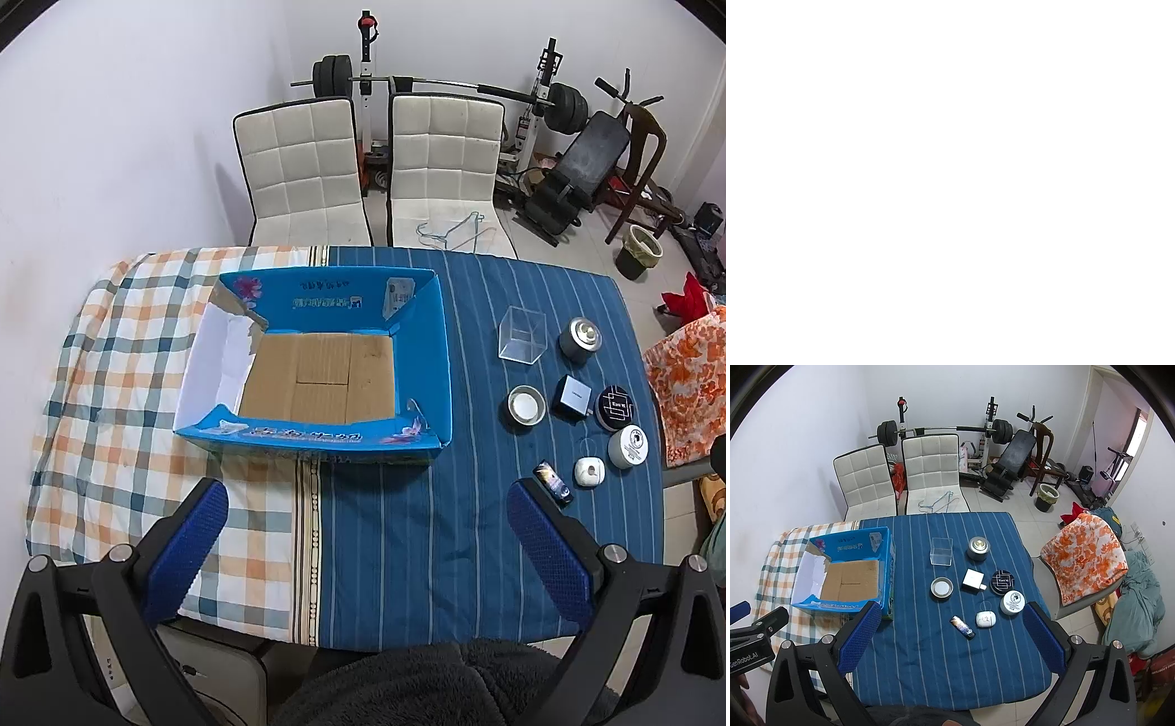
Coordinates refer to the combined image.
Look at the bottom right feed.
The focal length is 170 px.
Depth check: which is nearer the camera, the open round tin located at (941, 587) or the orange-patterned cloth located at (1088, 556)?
Should be the open round tin.
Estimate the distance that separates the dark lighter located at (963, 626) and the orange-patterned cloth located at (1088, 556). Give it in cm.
Around 66.3 cm, point to point.
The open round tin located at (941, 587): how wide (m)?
My estimate is 0.066 m.
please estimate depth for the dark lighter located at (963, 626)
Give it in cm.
The dark lighter located at (963, 626) sits about 44.1 cm away.
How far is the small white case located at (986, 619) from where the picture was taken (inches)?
Roughly 17.4 in.
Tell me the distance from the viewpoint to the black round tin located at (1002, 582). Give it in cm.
Its depth is about 49.8 cm.
